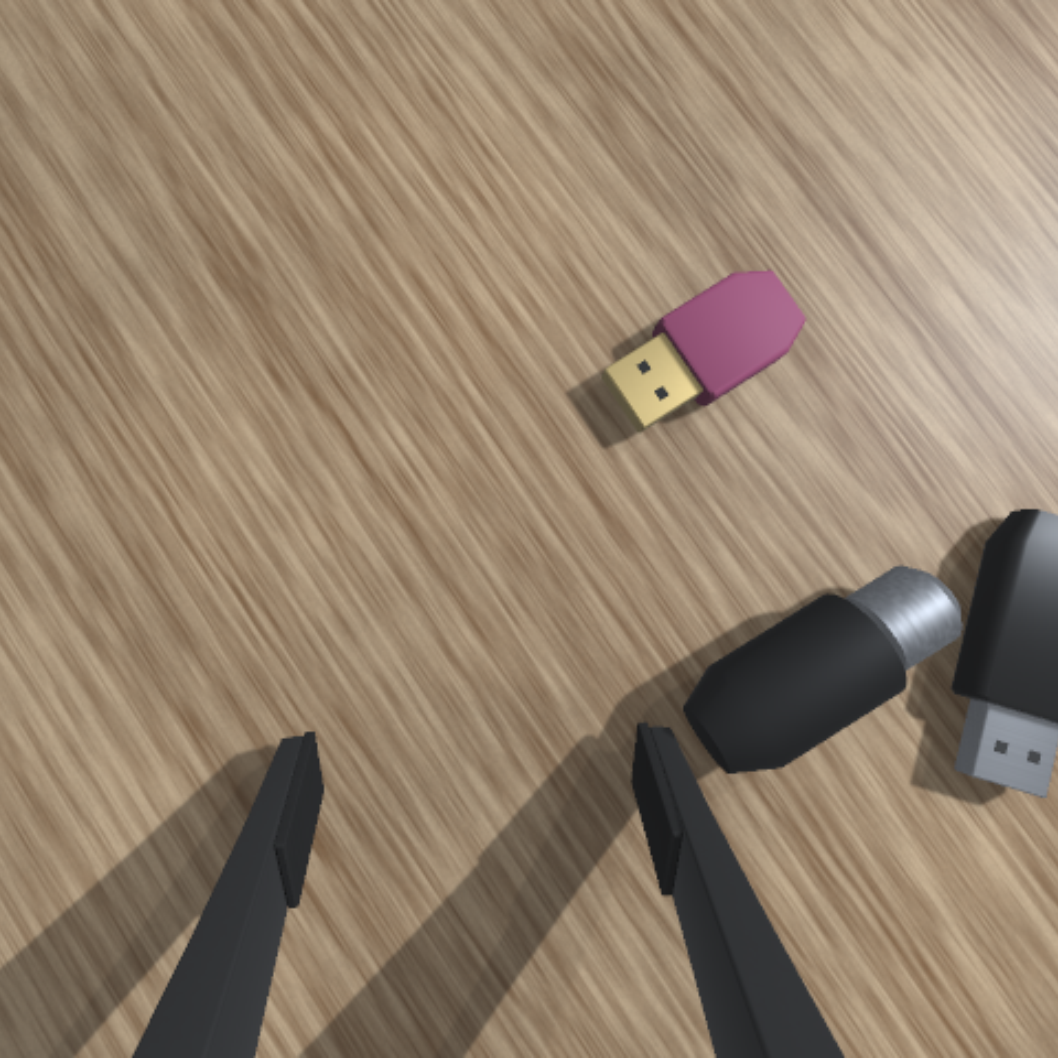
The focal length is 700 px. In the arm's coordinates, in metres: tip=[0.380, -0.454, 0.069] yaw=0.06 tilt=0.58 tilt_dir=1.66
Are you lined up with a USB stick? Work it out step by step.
USB stick: pixel (706, 347)
Where the gripper would land: (477, 750)
Offset right in the image ≈ 0.040 m
Offset up in the image ≈ 0.066 m
Image right, in the arm's axes = (cos(yaw), sin(yaw)) = (cos(0.06), sin(0.06)) = (0.998, 0.060)
Image up, in the arm's axes = (-sin(yaw), cos(yaw)) = (-0.060, 0.998)
Move = offset right · image right + offset up · image up = 0.040 · (0.998, 0.060) + 0.066 · (-0.060, 0.998) = (0.036, 0.068) m
New position = tip + move = (0.380, -0.454) + (0.036, 0.068) = (0.416, -0.386) m
Distance to move = √(0.036² + 0.068²) = 0.077 m
Lined up (within 0.02 m)? 0.077 ≥ 0.02, so no
